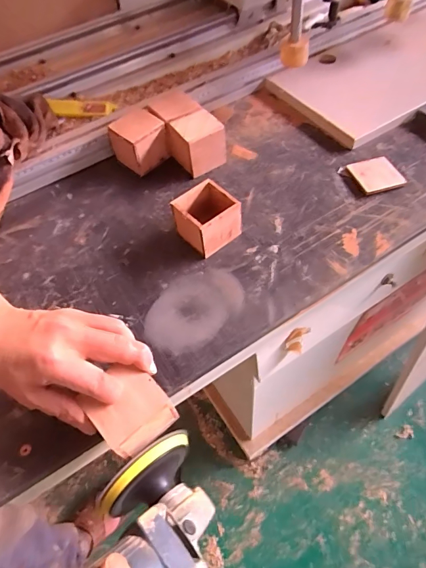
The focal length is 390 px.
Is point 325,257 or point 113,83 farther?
point 113,83

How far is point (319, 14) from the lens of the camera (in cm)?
80.7

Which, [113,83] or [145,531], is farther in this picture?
[113,83]

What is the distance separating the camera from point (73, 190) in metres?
0.588

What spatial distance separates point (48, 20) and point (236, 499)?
1240 mm

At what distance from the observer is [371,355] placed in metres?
1.112

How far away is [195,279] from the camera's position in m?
0.480

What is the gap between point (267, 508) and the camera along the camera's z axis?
104.3 cm

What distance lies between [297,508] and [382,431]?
1.114 ft

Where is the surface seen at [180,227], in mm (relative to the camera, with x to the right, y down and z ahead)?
(-41, -70, 491)

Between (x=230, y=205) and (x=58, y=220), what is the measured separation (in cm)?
24.9

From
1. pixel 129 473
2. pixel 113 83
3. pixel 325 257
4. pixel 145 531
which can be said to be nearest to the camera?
pixel 145 531

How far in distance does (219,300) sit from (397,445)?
95.6 centimetres

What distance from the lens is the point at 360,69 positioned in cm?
70.3

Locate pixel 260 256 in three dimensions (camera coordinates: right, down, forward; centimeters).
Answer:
(5.9, -3.4, 49.1)

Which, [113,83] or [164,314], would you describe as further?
[113,83]

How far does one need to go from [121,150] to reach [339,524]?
104.3 centimetres

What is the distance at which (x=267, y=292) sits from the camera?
0.462 m

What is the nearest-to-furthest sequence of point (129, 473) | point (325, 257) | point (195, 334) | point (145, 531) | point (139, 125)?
point (145, 531)
point (129, 473)
point (195, 334)
point (325, 257)
point (139, 125)

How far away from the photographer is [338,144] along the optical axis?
60.0cm

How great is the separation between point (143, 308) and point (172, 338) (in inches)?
2.09

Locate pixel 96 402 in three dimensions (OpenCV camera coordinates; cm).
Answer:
(-10.0, 10.2, 33.7)

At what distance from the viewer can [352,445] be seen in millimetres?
1128
